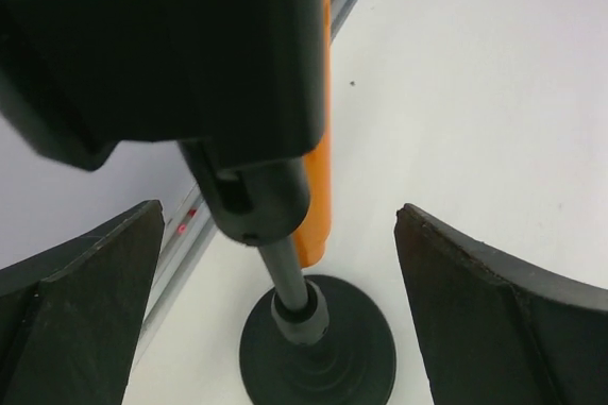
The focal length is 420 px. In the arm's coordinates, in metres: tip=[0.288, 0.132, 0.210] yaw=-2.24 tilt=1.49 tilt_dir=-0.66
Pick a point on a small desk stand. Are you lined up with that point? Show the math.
Small desk stand: pixel (284, 272)
Going straight down, the gripper lands at: (311, 338)
Error right in the picture ~ 0.003 m
Error up in the picture ~ -0.022 m (as if seen from straight overhead; perspective puts the point's pixel above the landing spot)
Picture right, in the arm's axes = (cos(yaw), sin(yaw)) = (cos(-2.24), sin(-2.24)) = (-0.620, -0.784)
Picture up, in the arm's axes = (-sin(yaw), cos(yaw)) = (0.784, -0.620)
Move = error right * picture right + error up * picture up = 0.003 * (-0.620, -0.784) + (-0.022) * (0.784, -0.620) = (-0.019, 0.011) m
Goal = tip + move = (0.288, 0.132) + (-0.019, 0.011) = (0.269, 0.143) m
Length of the move = sqrt((-0.019)**2 + 0.011**2) = 0.022 m
Lined up (within 0.02 m)? 0.022 >= 0.02, so no
